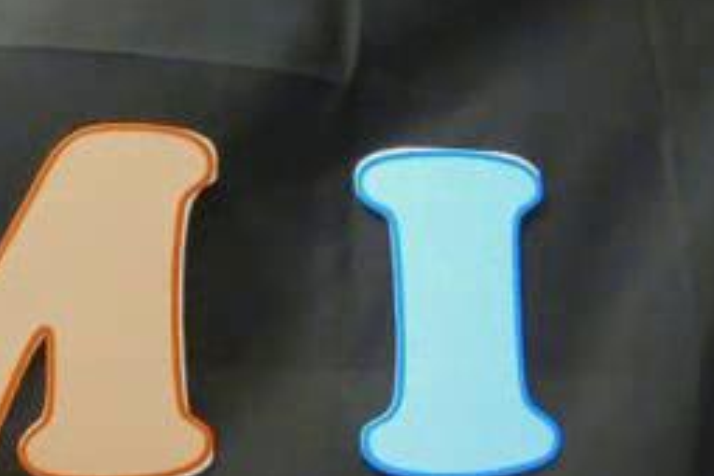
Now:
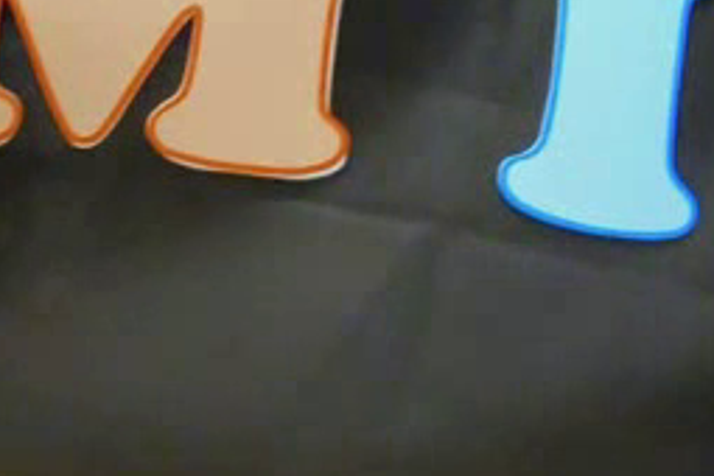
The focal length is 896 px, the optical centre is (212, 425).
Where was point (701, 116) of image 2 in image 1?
[548, 335]
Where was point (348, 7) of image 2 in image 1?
[190, 302]
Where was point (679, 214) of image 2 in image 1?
[542, 441]
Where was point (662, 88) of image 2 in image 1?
[505, 318]
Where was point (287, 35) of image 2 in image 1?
[136, 342]
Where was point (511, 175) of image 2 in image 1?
[373, 440]
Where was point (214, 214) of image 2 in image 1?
out of view
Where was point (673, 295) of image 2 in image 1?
out of view
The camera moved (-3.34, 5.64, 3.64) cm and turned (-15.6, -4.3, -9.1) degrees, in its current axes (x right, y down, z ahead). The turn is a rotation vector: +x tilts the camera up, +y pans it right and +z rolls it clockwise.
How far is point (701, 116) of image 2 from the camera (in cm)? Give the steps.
Match in image 1: (548, 335)
Lens distortion: too large to triangulate
Estimated depth ≈ 54.9 cm
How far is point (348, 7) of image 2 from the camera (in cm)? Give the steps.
Match in image 1: (190, 302)
Lens distortion: too large to triangulate
Estimated depth ≈ 52.3 cm
